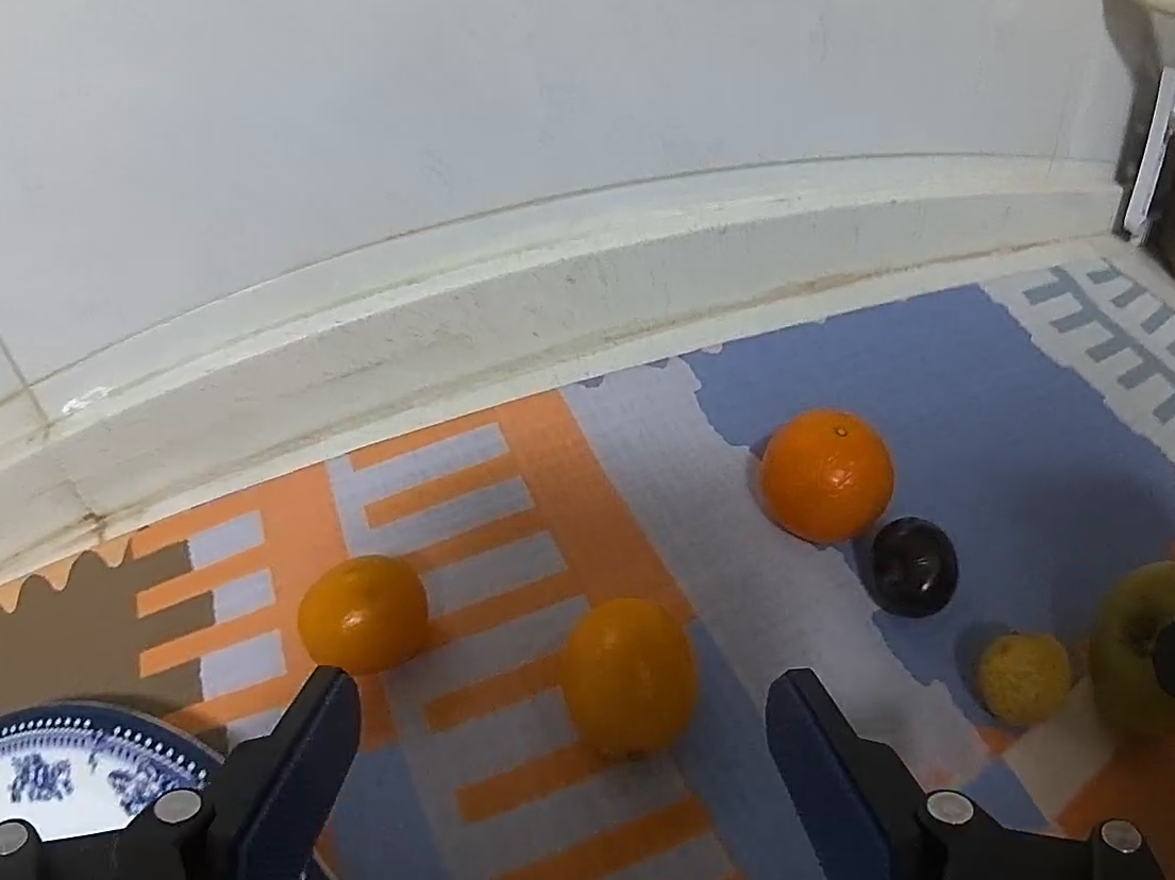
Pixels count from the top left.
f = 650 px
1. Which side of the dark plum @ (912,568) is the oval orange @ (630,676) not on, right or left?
Right.
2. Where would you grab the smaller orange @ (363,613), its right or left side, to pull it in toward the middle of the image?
Right.
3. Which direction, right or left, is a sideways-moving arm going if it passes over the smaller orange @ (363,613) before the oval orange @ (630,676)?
Right.
